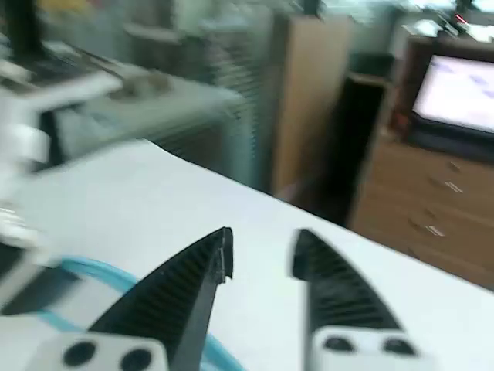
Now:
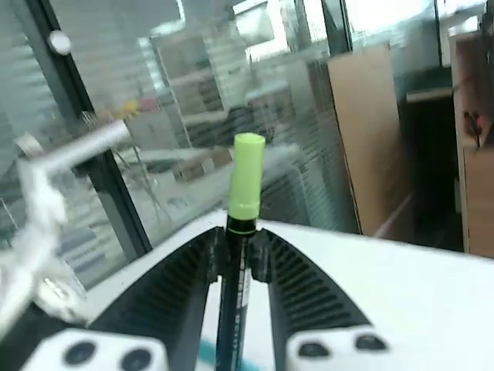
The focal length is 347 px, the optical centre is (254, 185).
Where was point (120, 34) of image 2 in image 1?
out of view
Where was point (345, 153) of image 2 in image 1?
[281, 112]
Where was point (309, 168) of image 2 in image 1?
[242, 116]
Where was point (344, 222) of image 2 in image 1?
[257, 177]
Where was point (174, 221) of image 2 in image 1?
[93, 135]
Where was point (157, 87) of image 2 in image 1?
out of view
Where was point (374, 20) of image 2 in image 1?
out of view
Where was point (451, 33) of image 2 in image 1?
[410, 31]
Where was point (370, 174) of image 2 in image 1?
[297, 138]
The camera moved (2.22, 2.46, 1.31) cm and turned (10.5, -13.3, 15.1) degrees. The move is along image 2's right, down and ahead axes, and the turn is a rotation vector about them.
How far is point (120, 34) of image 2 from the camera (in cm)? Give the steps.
Match in image 1: out of view, so can't triangulate
Depth ≈ 69.6 cm
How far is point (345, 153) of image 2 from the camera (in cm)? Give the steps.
Match in image 1: (281, 112)
Lens distortion: small
Without the rotation = (281, 112) rotated by (-10.5, 13.3, -15.1) degrees = (350, 159)
Shift in y = 159 - 153 = 6 px, too small to triangulate
Depth ≈ 122.4 cm
